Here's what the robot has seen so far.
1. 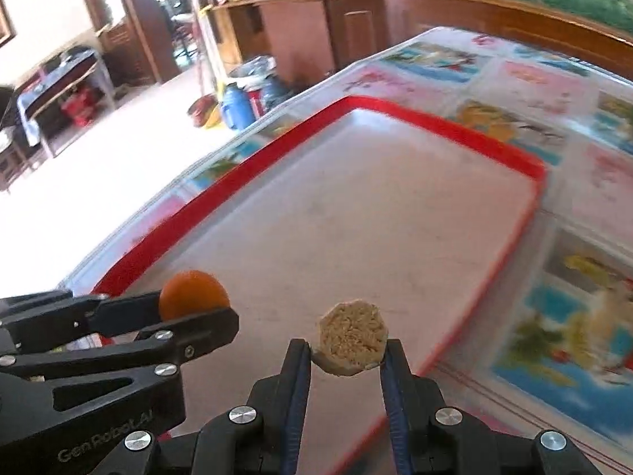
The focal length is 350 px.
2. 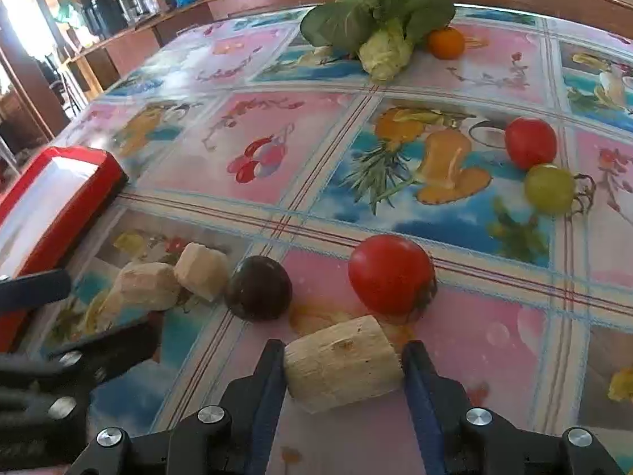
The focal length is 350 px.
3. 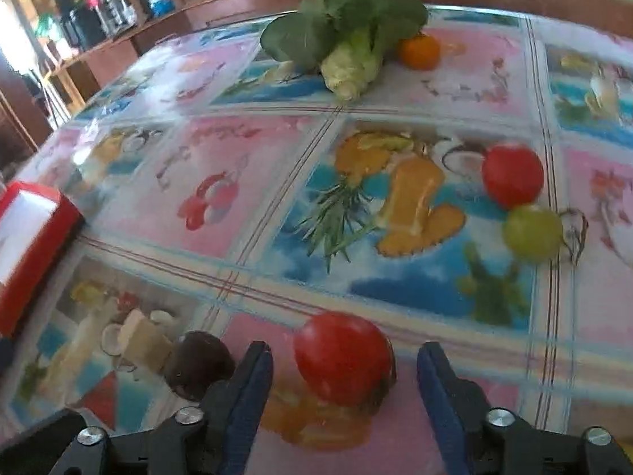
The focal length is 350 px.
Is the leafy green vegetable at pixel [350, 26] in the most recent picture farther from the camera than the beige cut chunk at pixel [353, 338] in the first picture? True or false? true
